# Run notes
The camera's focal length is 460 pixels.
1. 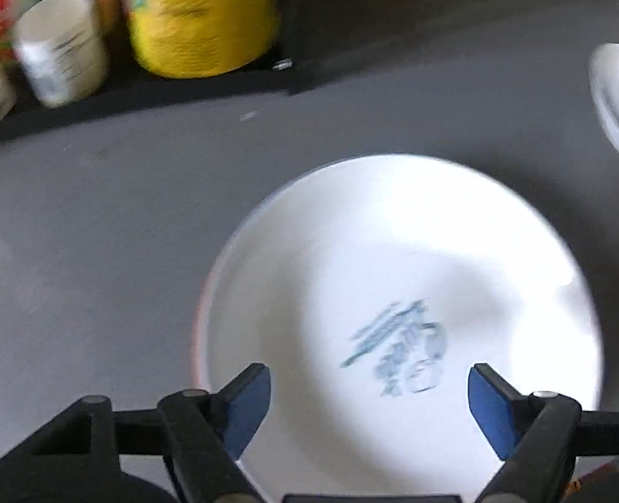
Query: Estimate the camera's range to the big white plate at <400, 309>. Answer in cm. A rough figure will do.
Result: 26 centimeters.
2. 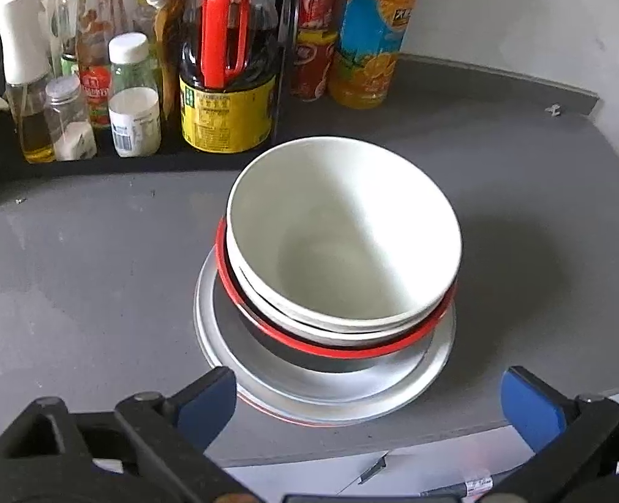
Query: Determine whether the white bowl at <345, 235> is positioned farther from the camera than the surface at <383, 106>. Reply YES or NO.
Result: NO.
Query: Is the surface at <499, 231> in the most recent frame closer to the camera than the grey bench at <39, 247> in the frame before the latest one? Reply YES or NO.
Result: NO.
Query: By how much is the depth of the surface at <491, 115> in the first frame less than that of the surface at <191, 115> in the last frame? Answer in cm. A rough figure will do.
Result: 12 centimeters.
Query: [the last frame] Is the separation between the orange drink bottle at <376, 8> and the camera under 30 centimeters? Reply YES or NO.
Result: NO.
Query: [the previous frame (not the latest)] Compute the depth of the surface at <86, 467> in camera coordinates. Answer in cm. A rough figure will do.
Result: 6 centimeters.
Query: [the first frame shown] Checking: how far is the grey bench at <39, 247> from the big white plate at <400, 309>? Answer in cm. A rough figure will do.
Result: 23 centimeters.
